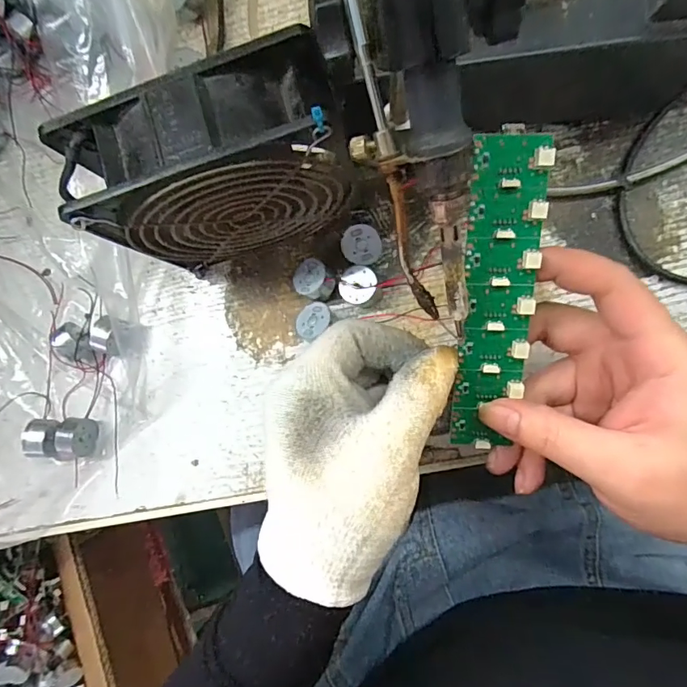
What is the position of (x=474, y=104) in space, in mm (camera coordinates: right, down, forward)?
(79, -145, 283)

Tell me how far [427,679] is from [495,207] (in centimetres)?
32.7

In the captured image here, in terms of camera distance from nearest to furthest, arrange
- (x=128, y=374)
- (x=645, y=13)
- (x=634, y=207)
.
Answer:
(x=645, y=13)
(x=634, y=207)
(x=128, y=374)

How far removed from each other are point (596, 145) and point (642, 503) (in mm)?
205

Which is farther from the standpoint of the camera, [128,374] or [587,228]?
[128,374]

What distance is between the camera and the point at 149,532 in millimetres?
653

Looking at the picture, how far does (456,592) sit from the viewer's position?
0.370 m

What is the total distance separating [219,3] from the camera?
0.996 ft

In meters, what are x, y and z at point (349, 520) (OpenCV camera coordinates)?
(0.002, 0.070, 0.184)

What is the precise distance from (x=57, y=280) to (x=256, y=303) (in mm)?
139

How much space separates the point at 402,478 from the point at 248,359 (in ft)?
0.490

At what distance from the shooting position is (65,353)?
29.9cm

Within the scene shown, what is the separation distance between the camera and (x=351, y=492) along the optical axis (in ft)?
0.600

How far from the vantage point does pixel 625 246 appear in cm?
27.0

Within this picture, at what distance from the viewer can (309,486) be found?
0.612 ft

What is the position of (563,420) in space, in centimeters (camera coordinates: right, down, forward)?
(9.4, 3.3, 20.0)

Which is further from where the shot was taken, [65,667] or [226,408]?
[65,667]

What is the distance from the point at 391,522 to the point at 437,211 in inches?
4.84

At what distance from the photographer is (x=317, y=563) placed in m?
0.189

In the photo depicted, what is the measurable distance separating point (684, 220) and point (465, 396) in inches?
6.79

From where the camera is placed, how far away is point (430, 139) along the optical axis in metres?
0.160

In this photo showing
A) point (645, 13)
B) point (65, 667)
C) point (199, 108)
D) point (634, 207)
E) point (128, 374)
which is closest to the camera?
point (199, 108)

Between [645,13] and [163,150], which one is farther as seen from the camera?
[645,13]
